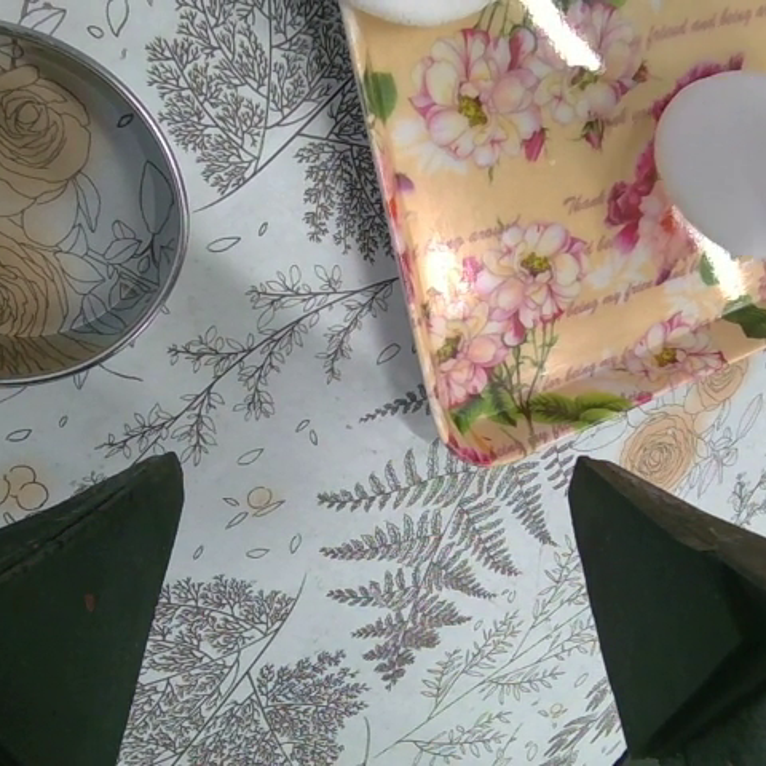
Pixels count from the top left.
the tray at (583, 307) distance (gripper tips): 0.114 m
